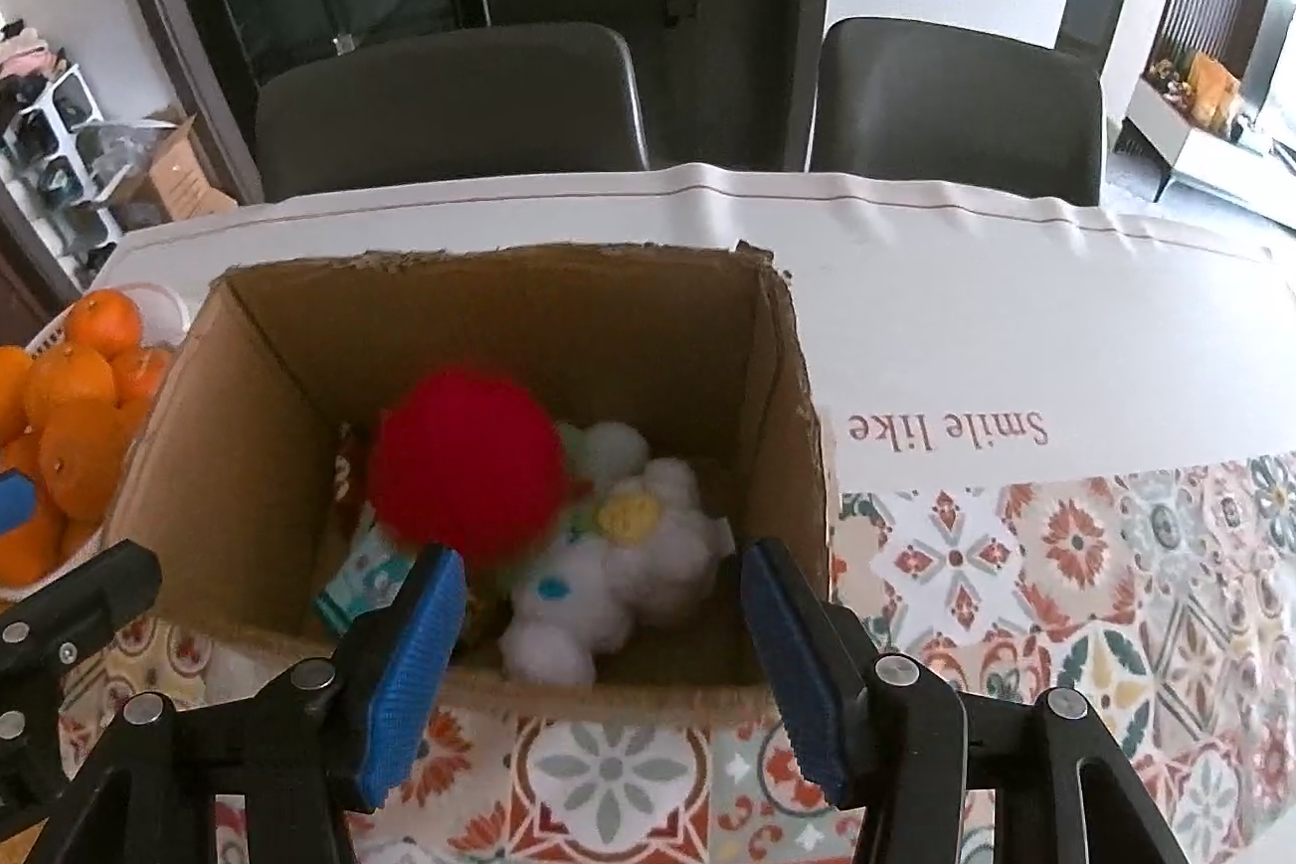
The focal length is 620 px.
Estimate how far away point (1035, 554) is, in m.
0.277
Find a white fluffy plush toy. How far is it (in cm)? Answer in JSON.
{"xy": [623, 575], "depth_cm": 23.1}
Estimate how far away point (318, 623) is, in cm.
28.5
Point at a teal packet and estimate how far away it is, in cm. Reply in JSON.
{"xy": [364, 580], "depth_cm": 25.5}
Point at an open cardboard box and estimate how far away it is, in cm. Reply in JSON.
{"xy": [265, 346], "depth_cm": 26.4}
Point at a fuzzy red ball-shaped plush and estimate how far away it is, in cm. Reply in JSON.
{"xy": [468, 470], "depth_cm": 21.0}
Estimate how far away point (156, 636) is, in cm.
28.4
